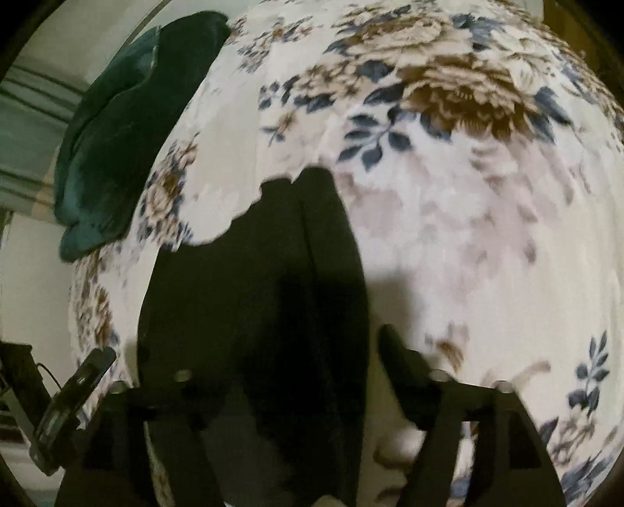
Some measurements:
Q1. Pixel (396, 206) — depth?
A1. about 161 millimetres

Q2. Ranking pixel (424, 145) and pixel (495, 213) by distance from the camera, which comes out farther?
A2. pixel (424, 145)

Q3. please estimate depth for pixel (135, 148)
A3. about 310 millimetres

